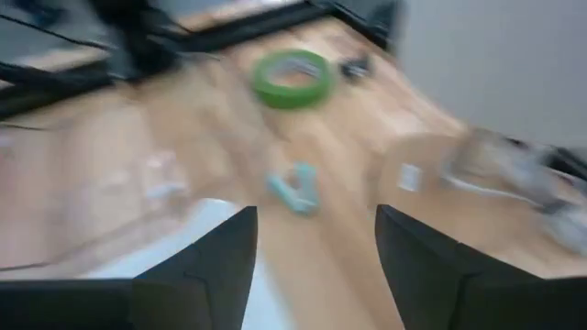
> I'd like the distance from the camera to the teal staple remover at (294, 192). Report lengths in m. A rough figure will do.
0.32 m
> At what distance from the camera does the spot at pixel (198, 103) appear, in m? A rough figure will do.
0.44 m
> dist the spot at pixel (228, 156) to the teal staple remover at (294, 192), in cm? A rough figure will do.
10 cm
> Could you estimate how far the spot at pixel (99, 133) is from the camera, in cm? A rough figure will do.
41 cm
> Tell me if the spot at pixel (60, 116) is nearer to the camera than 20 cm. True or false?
False
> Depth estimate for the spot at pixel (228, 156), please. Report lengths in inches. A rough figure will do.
15 in
